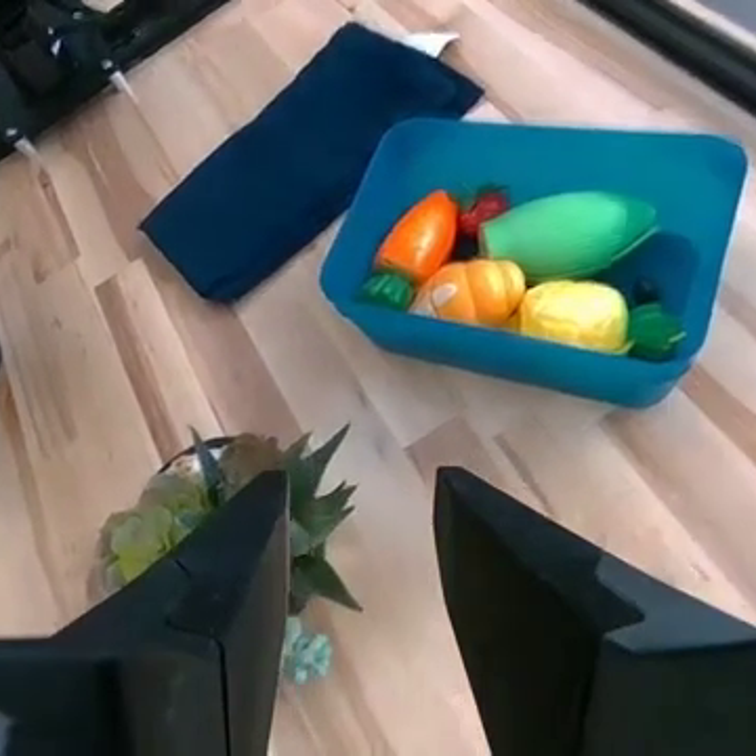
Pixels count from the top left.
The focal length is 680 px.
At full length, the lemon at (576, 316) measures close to 5.1 cm.
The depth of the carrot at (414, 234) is 39.7 cm.
